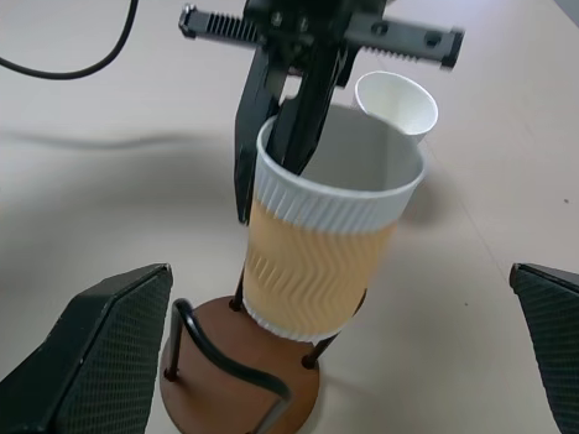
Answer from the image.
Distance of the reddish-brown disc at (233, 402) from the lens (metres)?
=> approximately 0.303 metres
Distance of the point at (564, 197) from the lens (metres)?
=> approximately 0.499 metres
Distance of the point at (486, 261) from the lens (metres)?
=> approximately 0.426 metres
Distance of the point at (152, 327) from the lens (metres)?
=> approximately 0.091 metres
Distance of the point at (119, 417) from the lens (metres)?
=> approximately 0.073 metres
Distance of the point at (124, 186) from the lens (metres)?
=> approximately 0.384 metres
